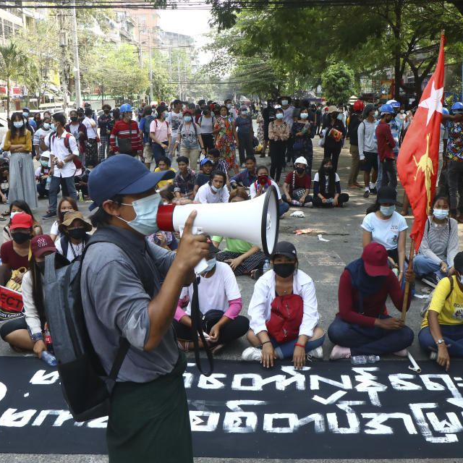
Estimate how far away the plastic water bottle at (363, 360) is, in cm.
502.0
